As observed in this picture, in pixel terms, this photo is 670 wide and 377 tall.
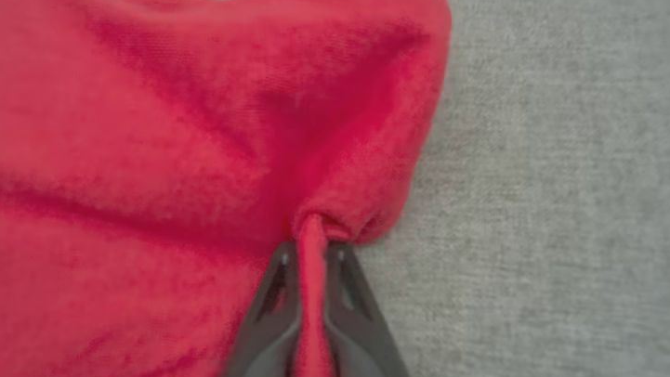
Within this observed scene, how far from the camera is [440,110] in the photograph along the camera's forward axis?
11.9 cm

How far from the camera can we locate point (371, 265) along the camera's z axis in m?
0.097

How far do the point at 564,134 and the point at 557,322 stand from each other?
0.046 metres

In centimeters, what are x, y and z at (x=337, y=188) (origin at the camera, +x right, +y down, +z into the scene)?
(0.1, 0.0, 9.5)

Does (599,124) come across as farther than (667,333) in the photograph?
Yes

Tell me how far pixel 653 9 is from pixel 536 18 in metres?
0.032

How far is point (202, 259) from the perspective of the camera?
9.6cm

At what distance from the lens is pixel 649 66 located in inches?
4.87

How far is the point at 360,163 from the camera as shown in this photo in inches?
3.80

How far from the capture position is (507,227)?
100 millimetres

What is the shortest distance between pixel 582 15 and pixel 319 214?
99 millimetres

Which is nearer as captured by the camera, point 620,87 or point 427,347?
point 427,347

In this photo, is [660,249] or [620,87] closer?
[660,249]

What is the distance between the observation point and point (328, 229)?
0.094 metres

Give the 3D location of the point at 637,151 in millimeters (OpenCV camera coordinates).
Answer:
(68, -8, 109)

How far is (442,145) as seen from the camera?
113mm

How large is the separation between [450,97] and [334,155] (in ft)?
0.134

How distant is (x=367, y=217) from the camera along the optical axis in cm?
9.6

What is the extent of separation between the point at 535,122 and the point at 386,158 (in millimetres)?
43

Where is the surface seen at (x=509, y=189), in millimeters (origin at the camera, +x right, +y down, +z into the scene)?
(39, 1, 105)
